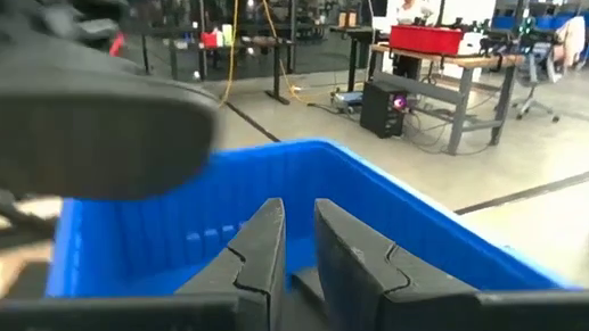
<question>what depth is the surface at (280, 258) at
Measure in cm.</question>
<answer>about 7.7 centimetres</answer>
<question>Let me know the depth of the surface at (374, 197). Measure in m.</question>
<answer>about 0.567 metres</answer>
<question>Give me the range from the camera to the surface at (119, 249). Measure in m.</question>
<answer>about 0.581 metres</answer>
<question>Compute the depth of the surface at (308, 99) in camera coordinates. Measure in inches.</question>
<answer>about 193.4 inches</answer>
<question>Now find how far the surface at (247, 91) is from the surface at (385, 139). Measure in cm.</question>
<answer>about 227.0 centimetres</answer>
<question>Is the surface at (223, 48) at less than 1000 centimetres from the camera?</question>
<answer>yes</answer>
